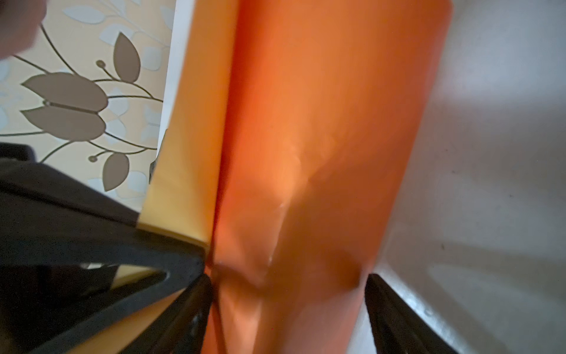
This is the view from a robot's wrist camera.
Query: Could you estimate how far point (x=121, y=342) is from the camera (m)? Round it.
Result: 0.10 metres
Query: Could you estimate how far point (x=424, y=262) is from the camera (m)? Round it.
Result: 0.10 metres
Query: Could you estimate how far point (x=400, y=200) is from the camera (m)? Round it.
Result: 0.11 metres
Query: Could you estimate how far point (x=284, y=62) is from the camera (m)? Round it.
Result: 0.06 metres
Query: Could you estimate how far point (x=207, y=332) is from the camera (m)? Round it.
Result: 0.10 metres
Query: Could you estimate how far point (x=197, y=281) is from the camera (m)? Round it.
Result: 0.09 metres
